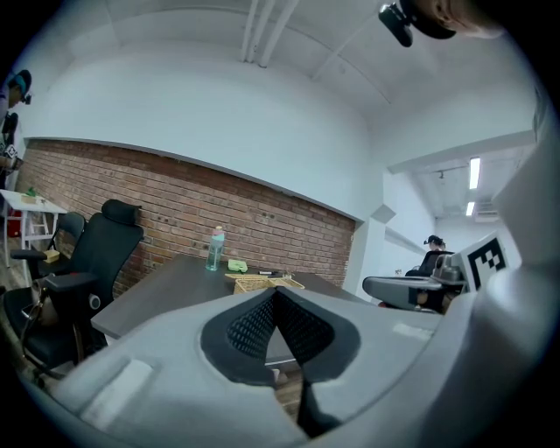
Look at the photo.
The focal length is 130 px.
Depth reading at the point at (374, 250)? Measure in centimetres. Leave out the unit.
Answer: 136.1
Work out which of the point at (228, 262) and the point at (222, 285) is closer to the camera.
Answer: point at (222, 285)
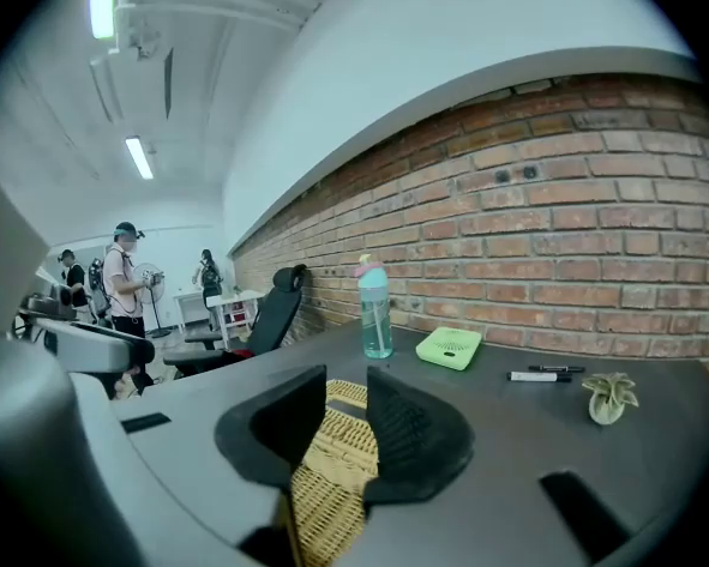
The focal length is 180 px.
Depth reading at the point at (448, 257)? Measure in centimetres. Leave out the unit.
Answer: 49.9
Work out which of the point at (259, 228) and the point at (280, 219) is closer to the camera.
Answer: point at (280, 219)
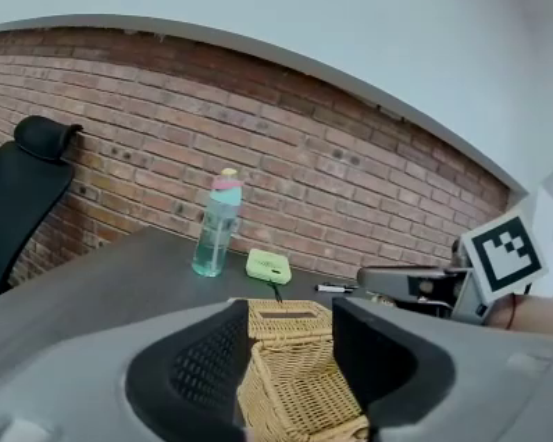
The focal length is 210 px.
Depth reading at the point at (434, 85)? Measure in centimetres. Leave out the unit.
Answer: 55.0
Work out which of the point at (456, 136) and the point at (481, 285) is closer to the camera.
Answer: point at (481, 285)
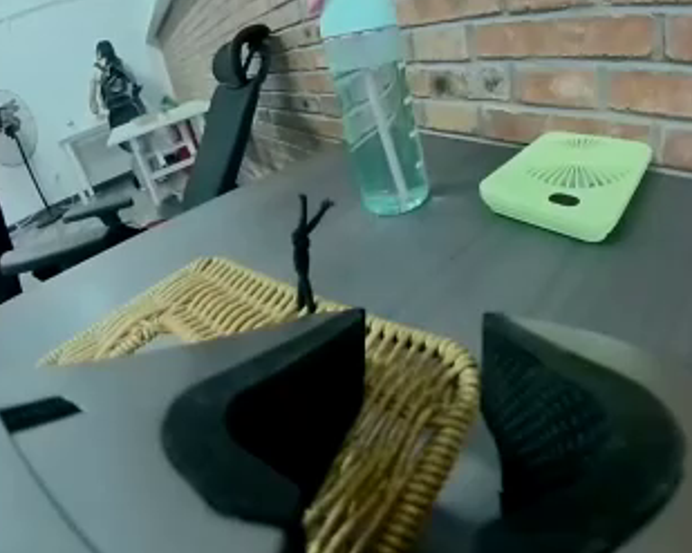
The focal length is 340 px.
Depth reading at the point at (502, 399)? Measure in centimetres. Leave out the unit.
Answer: 9.5
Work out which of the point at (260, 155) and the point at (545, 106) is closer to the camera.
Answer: point at (545, 106)
